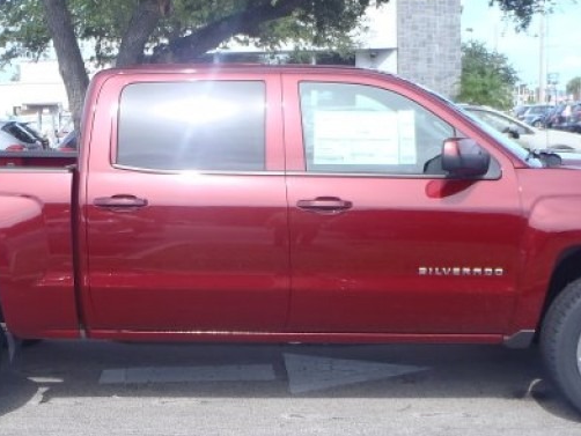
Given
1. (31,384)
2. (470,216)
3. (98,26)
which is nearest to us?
(470,216)

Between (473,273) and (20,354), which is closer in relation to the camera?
(473,273)

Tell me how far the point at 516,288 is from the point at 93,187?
2383mm

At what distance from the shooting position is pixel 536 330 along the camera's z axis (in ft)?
22.3

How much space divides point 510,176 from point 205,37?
414 inches

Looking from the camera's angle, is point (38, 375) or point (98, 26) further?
point (98, 26)

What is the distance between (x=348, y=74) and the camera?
685cm

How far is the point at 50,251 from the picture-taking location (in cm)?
663

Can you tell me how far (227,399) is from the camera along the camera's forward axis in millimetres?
7425

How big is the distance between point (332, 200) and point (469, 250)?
79 centimetres

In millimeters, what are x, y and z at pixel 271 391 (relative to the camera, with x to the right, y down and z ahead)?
(-121, 1092, 7610)

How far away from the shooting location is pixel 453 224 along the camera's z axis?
21.6 feet

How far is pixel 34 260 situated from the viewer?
21.8ft

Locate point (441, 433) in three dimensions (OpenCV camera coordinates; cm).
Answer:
(84, 120, 675)

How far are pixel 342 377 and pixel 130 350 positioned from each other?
1.66 meters

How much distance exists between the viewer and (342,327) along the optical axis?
6.75 metres

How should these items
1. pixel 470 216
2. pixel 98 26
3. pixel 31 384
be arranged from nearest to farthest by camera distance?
pixel 470 216
pixel 31 384
pixel 98 26

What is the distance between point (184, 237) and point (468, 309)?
5.26 feet

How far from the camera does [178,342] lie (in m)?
6.92

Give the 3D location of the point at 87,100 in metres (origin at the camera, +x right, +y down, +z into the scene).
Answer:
(-1.18, -0.68, 6.97)

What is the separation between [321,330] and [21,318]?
5.53 feet

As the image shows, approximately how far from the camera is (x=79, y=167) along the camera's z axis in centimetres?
673
